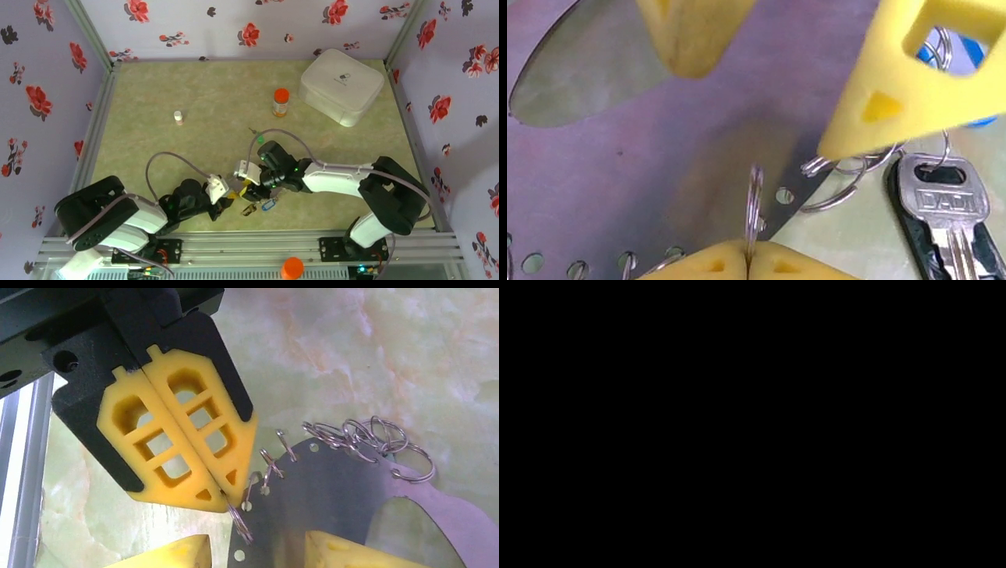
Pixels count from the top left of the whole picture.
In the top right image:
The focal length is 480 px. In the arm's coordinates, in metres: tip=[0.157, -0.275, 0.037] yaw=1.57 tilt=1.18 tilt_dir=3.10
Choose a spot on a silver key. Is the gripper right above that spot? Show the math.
Silver key: pixel (948, 216)
Where the gripper would land: (740, 275)
Offset right in the image ≈ 0.055 m
Offset up in the image ≈ 0.017 m
Image right, in the arm's axes = (cos(yaw), sin(yaw)) = (cos(1.57), sin(1.57)) = (0.001, 1.000)
Image up, in the arm's axes = (-sin(yaw), cos(yaw)) = (-1.000, 0.001)
Move = offset right × image right + offset up × image up = 0.055 × (0.001, 1.000) + 0.017 × (-1.000, 0.001) = (-0.017, 0.055) m
Target = tip + move = (0.157, -0.275) + (-0.017, 0.055) = (0.140, -0.220) m
Distance to move = √((-0.017)² + 0.055²) = 0.058 m
Lined up (within 0.02 m)? 0.058 ≥ 0.02, so no
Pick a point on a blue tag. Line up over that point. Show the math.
Blue tag: pixel (959, 54)
Where the gripper would land: (740, 275)
Offset right in the image ≈ 0.069 m
Offset up in the image ≈ 0.069 m
Image right, in the arm's axes = (cos(yaw), sin(yaw)) = (cos(1.57), sin(1.57)) = (0.001, 1.000)
Image up, in the arm's axes = (-sin(yaw), cos(yaw)) = (-1.000, 0.001)
Move = offset right × image right + offset up × image up = 0.069 × (0.001, 1.000) + 0.069 × (-1.000, 0.001) = (-0.069, 0.069) m
Target = tip + move = (0.157, -0.275) + (-0.069, 0.069) = (0.088, -0.206) m
Distance to move = √((-0.069)² + 0.069²) = 0.098 m
Lined up before moving (within 0.02 m)? 0.098 ≥ 0.02, so no
